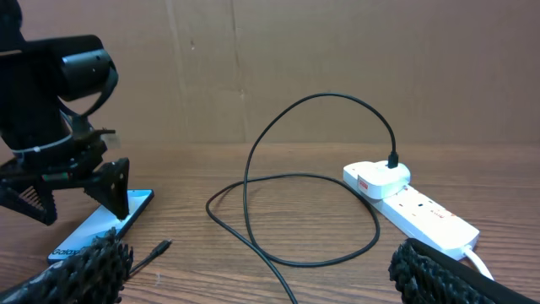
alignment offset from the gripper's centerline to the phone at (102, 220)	left 0.25 metres, down 0.19 metres
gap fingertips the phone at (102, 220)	0.41 metres
